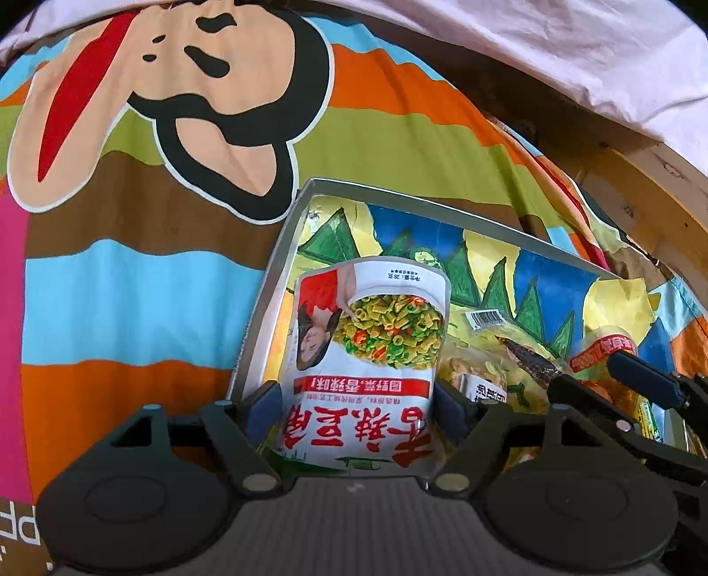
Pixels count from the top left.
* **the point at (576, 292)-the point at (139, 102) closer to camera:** the point at (139, 102)
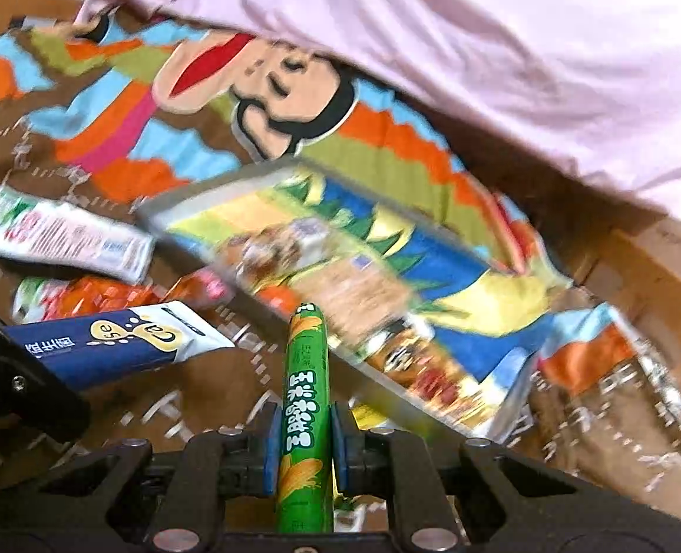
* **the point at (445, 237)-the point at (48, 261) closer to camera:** the point at (48, 261)
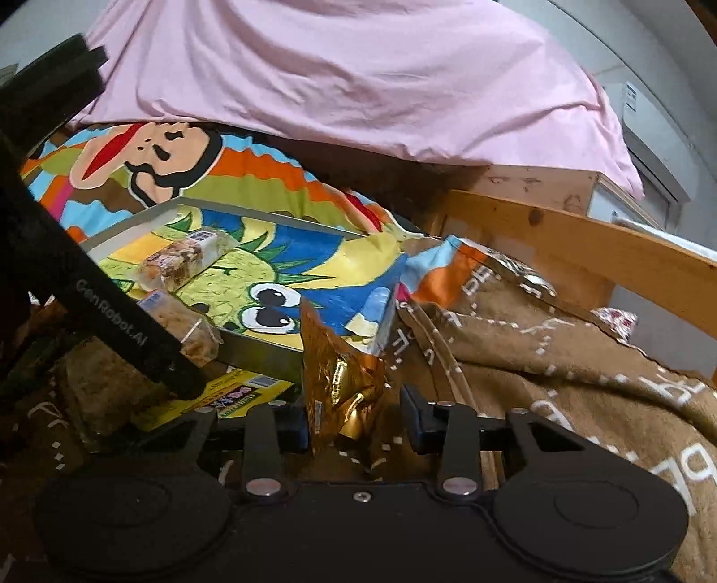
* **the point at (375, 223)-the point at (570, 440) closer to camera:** the point at (570, 440)
